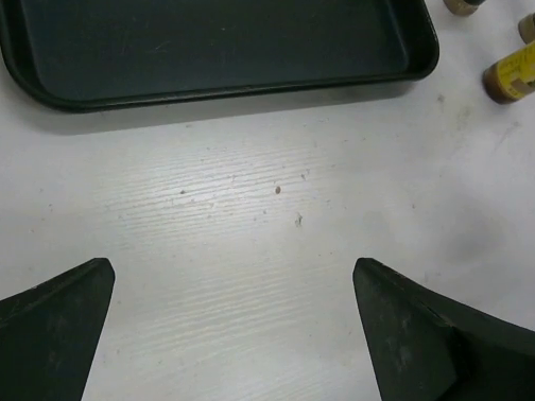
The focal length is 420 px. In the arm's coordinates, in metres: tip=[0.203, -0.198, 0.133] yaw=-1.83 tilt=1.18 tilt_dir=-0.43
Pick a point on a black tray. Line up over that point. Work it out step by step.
Black tray: pixel (98, 35)
Going straight down, the gripper lands at: (166, 297)
Gap right in the image ≈ -0.055 m
Gap up in the image ≈ 0.174 m
Image right, in the arm's axes = (cos(yaw), sin(yaw)) = (cos(-1.83), sin(-1.83)) = (-0.256, -0.967)
Image up, in the arm's axes = (-sin(yaw), cos(yaw)) = (0.967, -0.256)
Move = gap right * image right + gap up * image up = -0.055 * (-0.256, -0.967) + 0.174 * (0.967, -0.256) = (0.182, 0.009) m
New position = tip + move = (0.203, -0.198) + (0.182, 0.009) = (0.385, -0.189) m
Length of the move = sqrt(0.182^2 + 0.009^2) = 0.182 m
Lined up before moving (within 0.02 m)? 0.182 >= 0.02, so no
